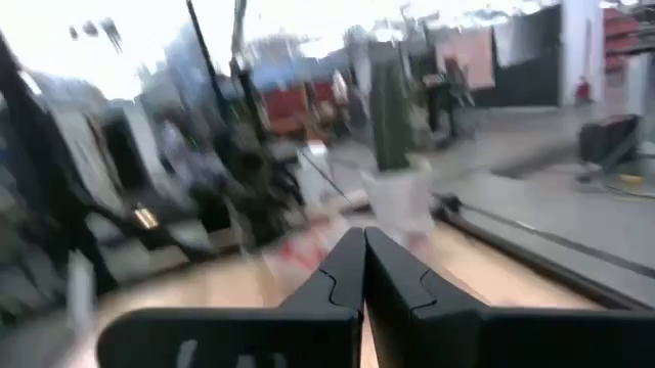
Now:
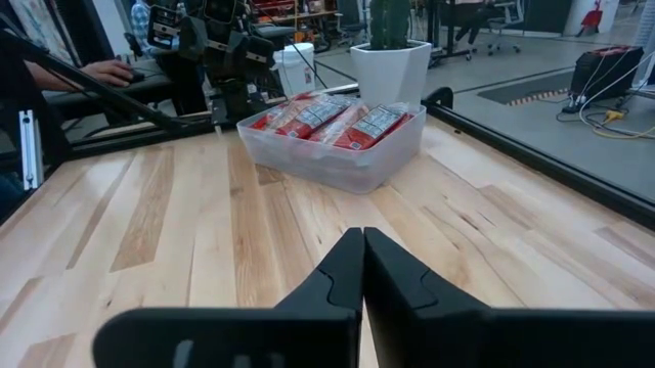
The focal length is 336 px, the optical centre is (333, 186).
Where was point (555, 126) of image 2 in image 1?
[572, 196]
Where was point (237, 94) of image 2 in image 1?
[262, 223]
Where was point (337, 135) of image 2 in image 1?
hidden
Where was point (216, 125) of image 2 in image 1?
[241, 246]
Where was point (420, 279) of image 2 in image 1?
on the gripper
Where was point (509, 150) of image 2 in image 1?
[520, 258]
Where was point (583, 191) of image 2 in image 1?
[600, 301]
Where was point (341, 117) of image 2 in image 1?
hidden
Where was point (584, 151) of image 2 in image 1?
[609, 220]
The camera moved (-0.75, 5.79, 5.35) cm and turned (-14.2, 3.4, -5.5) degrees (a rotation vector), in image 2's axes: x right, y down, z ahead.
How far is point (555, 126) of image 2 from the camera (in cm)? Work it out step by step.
Match in image 1: (572, 196)
Lens distortion: small
With the camera's turn undone = (572, 196) rotated by (14.2, -3.4, 5.5) degrees = (548, 135)
Parallax in y = 135 - 126 = 9 px, too small to triangulate
Depth by eye ~ 210.3 cm
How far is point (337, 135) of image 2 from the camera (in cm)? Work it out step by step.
Match in image 1: hidden, so can't triangulate
Depth by eye ~ 45.3 cm
